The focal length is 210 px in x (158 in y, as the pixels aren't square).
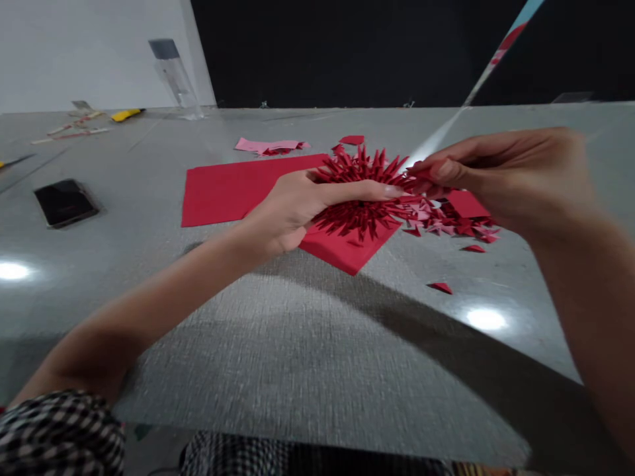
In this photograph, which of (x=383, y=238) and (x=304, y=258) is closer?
(x=304, y=258)

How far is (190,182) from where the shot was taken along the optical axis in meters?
0.388

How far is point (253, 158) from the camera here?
0.460m

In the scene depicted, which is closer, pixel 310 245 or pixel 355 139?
pixel 310 245

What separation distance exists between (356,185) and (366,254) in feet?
0.614

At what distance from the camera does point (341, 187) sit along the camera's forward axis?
14.5cm

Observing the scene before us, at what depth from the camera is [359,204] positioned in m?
0.168

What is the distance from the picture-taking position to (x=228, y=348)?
0.694 feet

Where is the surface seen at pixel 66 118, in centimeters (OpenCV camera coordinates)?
(-79.5, -50.5, 54.3)

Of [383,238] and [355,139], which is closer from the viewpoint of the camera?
[383,238]

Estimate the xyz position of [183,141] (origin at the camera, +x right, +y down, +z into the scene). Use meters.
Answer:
(-0.342, -0.328, 0.485)

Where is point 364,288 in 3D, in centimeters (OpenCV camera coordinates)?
(5.8, 8.5, 27.7)

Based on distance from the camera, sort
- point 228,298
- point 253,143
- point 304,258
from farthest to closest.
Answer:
point 253,143 > point 304,258 > point 228,298

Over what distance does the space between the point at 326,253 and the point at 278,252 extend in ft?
0.500

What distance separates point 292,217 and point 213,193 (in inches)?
12.18

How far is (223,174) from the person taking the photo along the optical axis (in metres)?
0.414

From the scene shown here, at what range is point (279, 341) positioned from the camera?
22.3cm

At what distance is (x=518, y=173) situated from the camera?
15.1 centimetres

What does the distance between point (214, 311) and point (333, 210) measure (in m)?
0.210

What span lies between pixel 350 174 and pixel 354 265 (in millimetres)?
174

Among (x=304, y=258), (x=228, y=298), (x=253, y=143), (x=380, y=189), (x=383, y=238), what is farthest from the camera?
(x=253, y=143)

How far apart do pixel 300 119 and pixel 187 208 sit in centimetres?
49.0

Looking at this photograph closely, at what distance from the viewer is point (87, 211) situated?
0.309 metres
